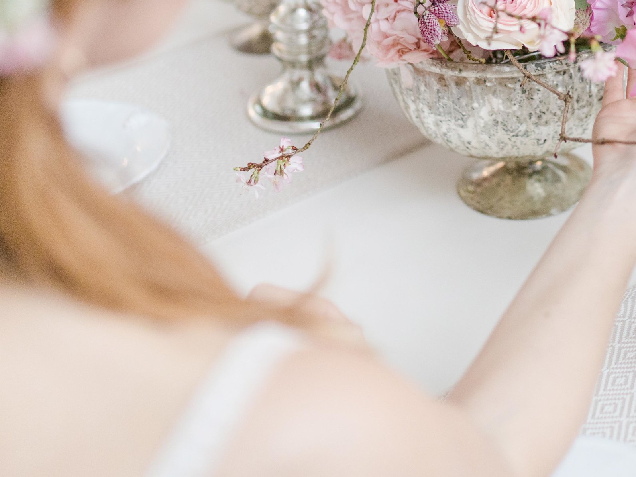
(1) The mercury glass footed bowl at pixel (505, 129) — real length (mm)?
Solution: 201 mm
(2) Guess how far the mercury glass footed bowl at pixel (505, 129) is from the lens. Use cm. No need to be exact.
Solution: 131 cm
